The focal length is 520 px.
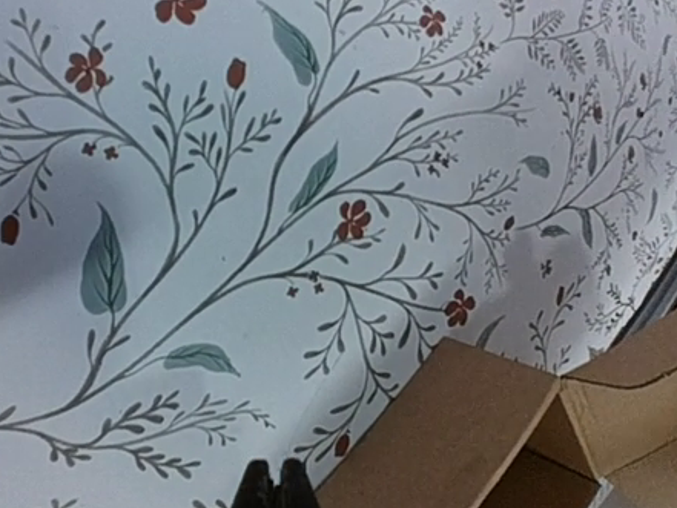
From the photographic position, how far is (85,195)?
0.13m

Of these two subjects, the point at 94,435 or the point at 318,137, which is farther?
the point at 318,137

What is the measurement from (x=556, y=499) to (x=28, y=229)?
26.4 centimetres

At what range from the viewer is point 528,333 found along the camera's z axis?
267 millimetres

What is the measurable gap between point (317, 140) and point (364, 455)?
0.12 metres

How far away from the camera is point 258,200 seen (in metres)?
0.17

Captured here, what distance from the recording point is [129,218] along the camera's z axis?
143 millimetres

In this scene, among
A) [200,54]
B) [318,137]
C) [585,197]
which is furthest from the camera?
[585,197]

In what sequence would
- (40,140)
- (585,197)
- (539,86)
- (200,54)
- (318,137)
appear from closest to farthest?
(40,140)
(200,54)
(318,137)
(539,86)
(585,197)

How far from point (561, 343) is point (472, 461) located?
0.14m

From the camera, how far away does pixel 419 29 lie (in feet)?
0.63

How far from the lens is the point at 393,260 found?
20.3 cm

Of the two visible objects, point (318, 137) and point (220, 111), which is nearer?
point (220, 111)

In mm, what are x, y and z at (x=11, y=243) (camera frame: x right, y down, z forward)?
(-89, -2, 124)

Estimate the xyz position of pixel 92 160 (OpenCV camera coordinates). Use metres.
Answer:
(-0.069, -0.026, 0.134)

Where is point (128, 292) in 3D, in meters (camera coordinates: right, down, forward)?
(-0.062, 0.012, 0.146)

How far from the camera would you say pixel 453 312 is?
0.23 meters

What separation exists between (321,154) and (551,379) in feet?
0.38

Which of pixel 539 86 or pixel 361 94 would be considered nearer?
pixel 361 94

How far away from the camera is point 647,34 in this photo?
31.7cm

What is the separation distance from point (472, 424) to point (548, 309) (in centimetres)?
11.6

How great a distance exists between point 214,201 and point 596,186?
0.23 meters

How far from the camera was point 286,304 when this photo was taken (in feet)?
0.58
